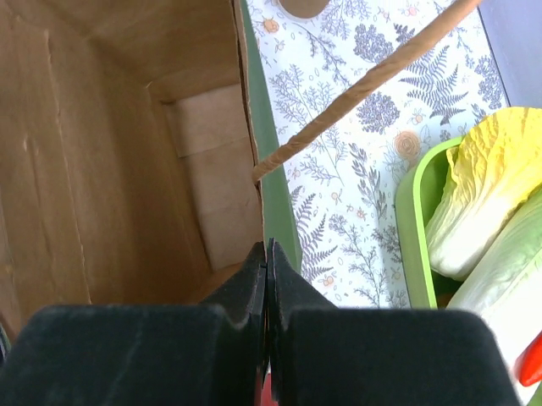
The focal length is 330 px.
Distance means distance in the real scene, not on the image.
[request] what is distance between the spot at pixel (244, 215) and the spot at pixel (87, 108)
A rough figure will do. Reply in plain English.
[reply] Somewhere around 19 centimeters.
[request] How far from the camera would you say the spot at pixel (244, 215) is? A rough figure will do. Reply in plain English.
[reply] That's 37 centimeters.
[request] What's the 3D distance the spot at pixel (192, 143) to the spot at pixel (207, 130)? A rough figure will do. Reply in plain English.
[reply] The distance is about 2 centimeters.
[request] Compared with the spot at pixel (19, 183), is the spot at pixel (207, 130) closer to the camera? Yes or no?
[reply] No.
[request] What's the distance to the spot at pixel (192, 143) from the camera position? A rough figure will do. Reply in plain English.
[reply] About 36 centimeters from the camera.
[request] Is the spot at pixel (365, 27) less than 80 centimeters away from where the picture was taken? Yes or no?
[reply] Yes.
